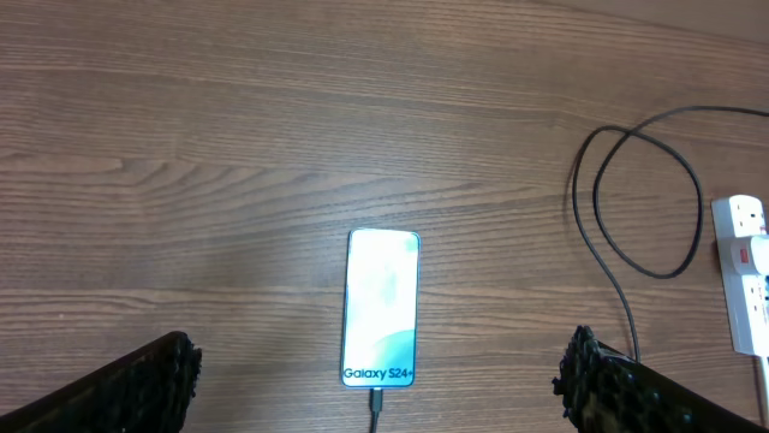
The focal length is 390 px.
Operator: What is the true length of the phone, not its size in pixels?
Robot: about 159 mm
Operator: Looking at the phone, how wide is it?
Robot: about 74 mm
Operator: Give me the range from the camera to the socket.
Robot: about 513 mm
